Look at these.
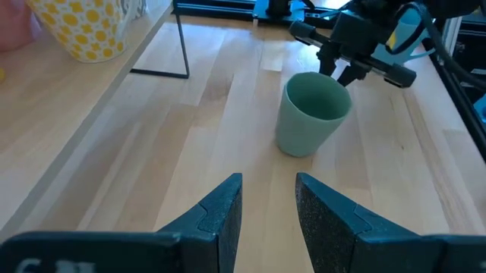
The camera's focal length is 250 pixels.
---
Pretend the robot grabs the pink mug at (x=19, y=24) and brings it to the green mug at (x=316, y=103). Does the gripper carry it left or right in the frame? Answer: Right.
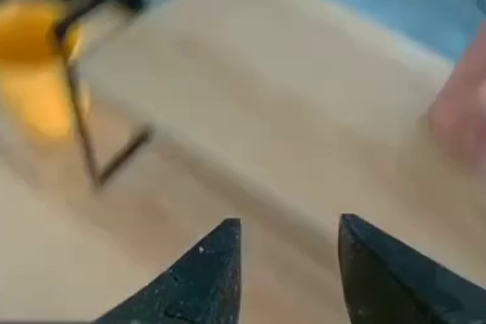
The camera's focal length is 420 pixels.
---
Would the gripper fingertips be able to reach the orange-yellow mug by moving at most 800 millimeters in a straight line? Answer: Yes.
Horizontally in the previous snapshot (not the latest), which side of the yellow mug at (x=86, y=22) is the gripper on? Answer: Right.
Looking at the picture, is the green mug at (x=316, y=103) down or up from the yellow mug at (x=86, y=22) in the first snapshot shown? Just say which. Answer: Down.
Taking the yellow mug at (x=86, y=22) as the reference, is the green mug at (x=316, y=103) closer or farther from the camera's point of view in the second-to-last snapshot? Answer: Farther.
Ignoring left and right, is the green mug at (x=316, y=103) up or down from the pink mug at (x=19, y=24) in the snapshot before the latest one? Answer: Down.
